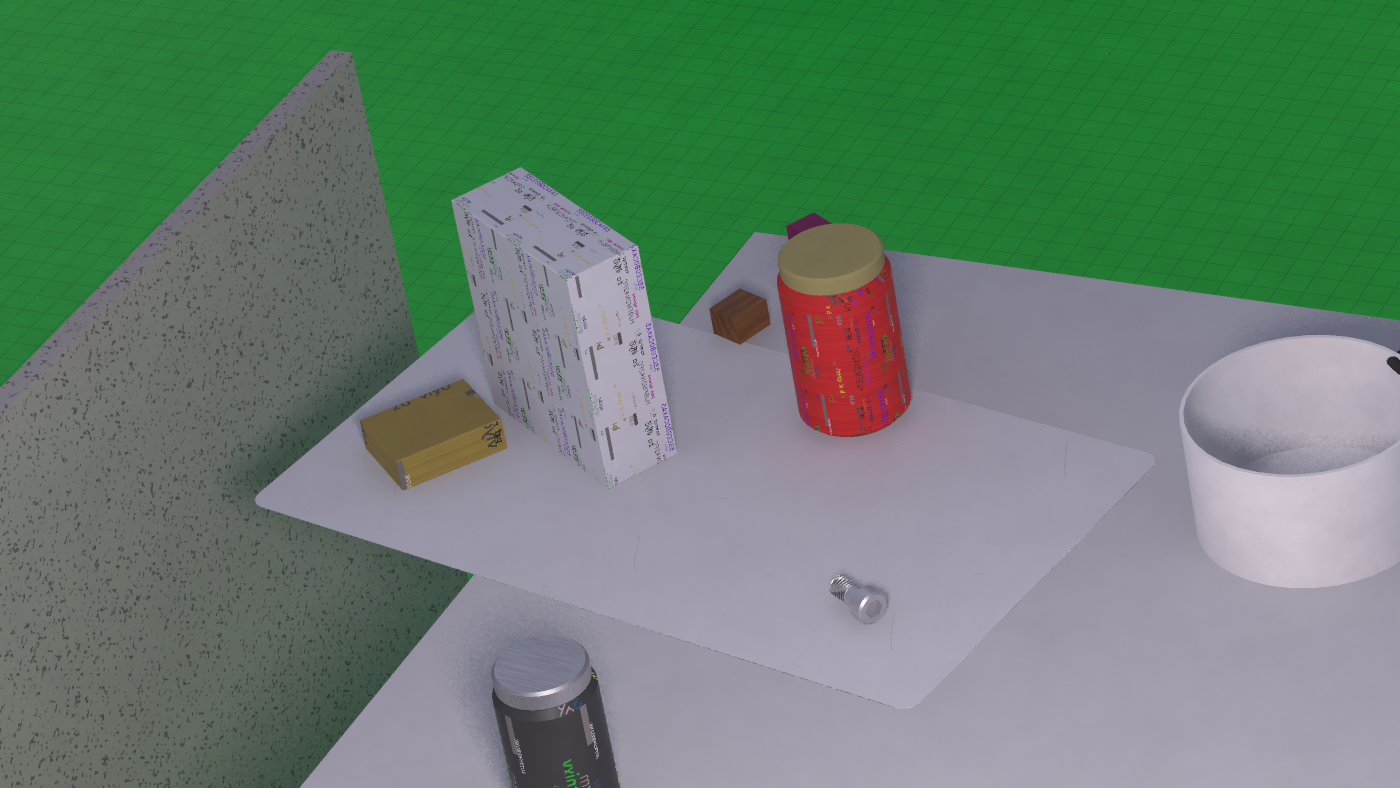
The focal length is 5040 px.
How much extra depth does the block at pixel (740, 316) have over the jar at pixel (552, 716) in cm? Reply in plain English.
I'd say 52 cm.
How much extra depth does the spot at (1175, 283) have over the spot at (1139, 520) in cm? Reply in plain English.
I'd say 178 cm.
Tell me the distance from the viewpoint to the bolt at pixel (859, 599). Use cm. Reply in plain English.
Maybe 346 cm.
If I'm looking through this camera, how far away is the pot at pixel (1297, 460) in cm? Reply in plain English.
That's 355 cm.
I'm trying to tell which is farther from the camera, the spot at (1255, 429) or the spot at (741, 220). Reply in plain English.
The more distant is the spot at (741, 220).
